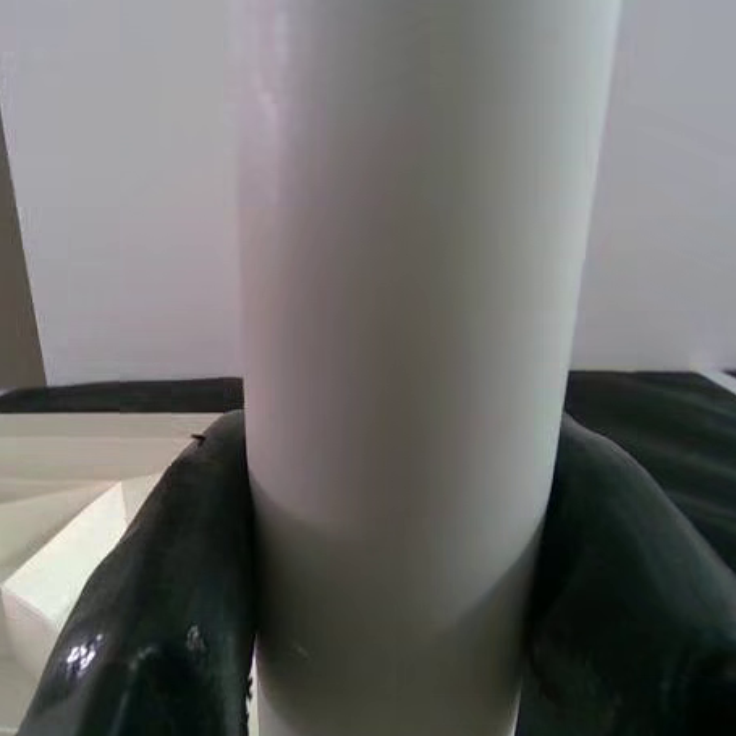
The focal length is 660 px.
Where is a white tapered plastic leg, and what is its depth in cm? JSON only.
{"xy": [421, 133], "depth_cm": 5.5}
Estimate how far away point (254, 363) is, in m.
0.067
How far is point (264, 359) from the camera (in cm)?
6.5
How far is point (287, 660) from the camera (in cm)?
7.4
